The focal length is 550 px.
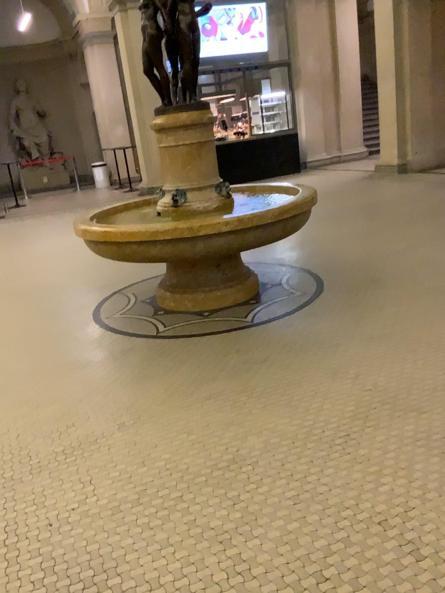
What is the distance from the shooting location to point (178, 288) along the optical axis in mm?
4409

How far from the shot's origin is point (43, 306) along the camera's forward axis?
489 centimetres

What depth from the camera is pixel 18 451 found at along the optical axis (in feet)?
8.75

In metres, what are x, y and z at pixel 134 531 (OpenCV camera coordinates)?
(-0.32, 0.86, 2.03)

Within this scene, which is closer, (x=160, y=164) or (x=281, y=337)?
(x=281, y=337)

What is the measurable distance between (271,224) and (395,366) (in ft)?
4.41

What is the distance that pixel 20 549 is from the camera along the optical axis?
2.02 m

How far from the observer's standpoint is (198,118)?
165 inches

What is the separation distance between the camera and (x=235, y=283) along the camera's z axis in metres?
4.44

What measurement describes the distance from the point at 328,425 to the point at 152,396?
3.30ft

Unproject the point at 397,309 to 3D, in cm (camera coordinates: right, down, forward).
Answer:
(121, 9, 381)

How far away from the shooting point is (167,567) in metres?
1.84

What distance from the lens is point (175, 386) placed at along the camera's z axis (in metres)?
3.12

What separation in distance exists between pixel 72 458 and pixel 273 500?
99cm

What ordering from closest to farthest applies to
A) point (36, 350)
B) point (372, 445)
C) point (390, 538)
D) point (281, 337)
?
point (390, 538)
point (372, 445)
point (281, 337)
point (36, 350)

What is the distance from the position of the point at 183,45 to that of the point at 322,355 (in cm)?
261

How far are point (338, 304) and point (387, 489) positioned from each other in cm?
212

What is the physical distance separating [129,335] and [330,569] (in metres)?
2.51

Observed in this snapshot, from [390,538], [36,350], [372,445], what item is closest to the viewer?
[390,538]

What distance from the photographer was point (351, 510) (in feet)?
6.53

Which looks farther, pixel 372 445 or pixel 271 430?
pixel 271 430

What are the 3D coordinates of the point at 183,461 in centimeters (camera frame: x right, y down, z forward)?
(-17, 72, 242)

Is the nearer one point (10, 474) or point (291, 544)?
point (291, 544)
